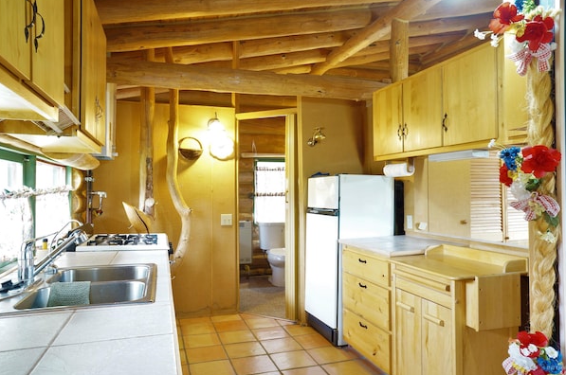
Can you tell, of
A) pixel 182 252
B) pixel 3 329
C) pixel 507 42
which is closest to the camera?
pixel 3 329

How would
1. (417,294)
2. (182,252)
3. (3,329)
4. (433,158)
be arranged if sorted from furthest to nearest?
(182,252) → (433,158) → (417,294) → (3,329)

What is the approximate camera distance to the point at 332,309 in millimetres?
3375

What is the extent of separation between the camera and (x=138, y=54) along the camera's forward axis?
3.91 m

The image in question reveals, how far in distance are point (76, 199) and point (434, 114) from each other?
3.06 metres

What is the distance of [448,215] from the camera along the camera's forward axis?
299cm

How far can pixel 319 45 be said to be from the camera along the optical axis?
3.93m

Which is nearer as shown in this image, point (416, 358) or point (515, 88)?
point (515, 88)

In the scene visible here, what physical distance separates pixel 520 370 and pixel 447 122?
1.71 metres

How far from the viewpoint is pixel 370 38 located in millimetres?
3571

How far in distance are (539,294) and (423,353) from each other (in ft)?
3.99

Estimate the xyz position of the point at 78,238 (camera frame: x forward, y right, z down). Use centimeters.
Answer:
(213, -113, 28)

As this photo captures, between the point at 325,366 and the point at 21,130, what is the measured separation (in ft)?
8.43

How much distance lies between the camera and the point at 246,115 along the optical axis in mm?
4237

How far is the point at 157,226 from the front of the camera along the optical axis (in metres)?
3.99

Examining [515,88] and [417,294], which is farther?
[417,294]

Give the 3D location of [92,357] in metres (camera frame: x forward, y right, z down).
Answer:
(0.91, -0.45, 0.40)

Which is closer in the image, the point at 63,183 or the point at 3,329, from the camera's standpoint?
the point at 3,329

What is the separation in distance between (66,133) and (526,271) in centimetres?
236

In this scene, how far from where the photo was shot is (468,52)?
236cm

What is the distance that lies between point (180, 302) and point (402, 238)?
2.37 meters

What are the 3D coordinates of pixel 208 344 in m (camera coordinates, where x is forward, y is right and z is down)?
(3.38, -0.66, 1.38)

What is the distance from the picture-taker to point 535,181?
4.08 feet
